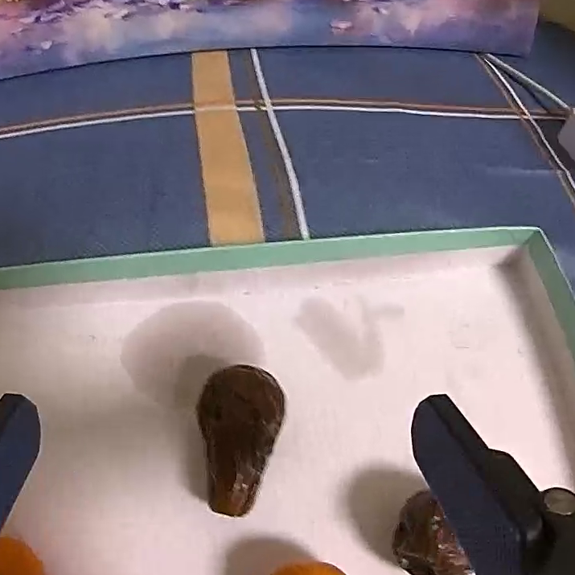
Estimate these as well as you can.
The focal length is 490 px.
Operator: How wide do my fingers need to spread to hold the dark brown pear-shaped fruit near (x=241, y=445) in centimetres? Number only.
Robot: 2.8
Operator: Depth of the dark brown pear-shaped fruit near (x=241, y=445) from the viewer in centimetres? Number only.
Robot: 16.3
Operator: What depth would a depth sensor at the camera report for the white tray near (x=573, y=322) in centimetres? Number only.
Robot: 18.6
